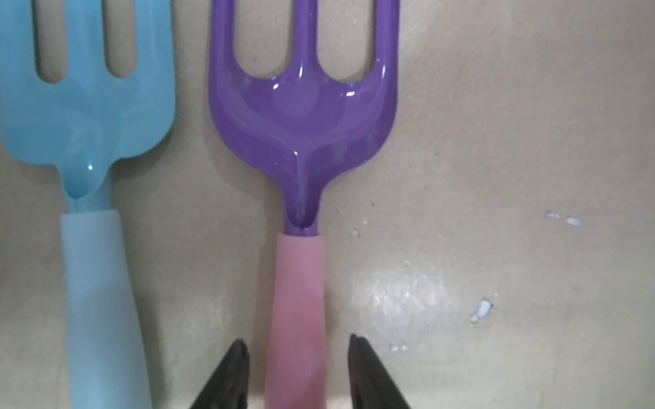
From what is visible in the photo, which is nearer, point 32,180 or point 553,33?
point 32,180

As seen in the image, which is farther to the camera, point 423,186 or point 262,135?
point 423,186

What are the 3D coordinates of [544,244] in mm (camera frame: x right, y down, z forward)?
(89, 16, 117)

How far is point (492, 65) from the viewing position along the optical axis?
0.356 feet

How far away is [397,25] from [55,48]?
12.8 centimetres

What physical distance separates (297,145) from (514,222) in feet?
0.308

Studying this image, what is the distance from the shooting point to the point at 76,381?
80 mm

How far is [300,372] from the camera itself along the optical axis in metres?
0.086

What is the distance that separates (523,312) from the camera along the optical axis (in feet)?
0.387

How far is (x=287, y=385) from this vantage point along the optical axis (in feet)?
0.280

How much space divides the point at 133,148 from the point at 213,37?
0.157 feet

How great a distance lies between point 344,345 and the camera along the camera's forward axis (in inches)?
4.30

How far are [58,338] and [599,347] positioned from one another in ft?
0.743

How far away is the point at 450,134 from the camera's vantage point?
0.109 metres

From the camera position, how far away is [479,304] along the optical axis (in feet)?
0.378

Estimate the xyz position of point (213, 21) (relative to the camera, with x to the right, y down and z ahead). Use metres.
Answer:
(-0.042, -0.063, 0.092)
